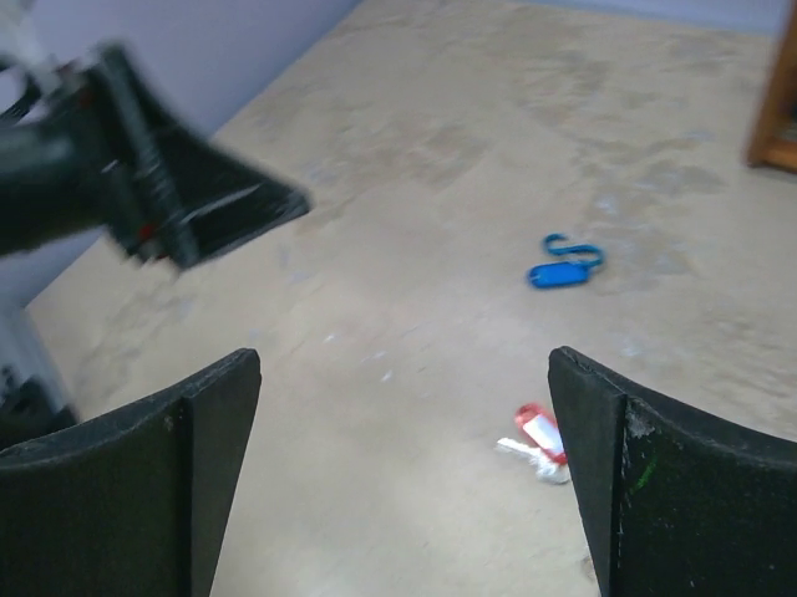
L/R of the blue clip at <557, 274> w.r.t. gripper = right
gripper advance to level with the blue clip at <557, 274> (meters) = 0.183
